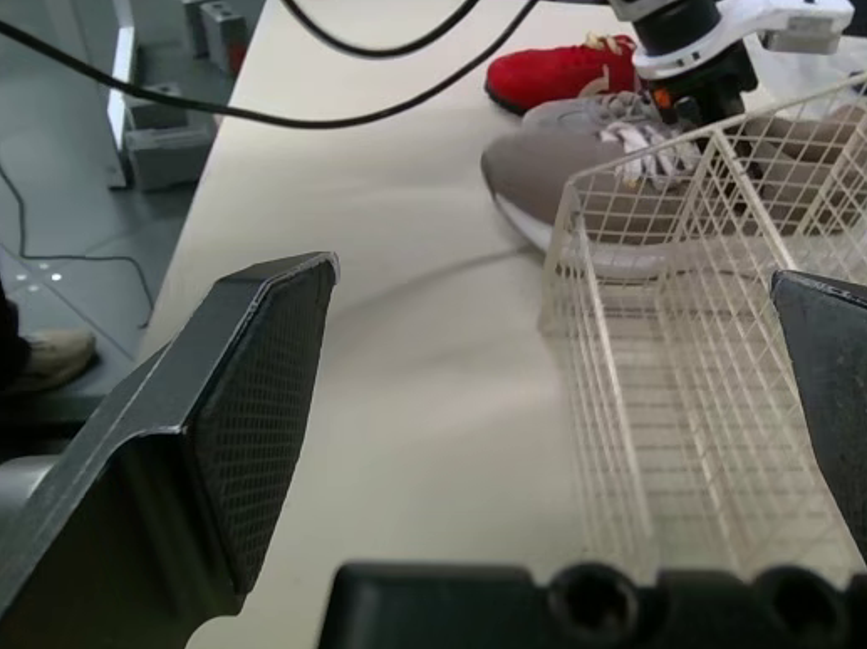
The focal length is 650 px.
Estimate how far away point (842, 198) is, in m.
0.349
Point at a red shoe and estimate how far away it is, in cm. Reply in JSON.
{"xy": [527, 79], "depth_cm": 51.1}
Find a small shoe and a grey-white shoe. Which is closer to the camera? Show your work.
Small shoe: at (62, 356), depth ≈ 104.1 cm
Grey-white shoe: at (584, 114), depth ≈ 45.1 cm
Comparison: 45.1 < 104.1
Answer: grey-white shoe
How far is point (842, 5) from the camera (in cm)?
35.8
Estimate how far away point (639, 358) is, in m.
0.355
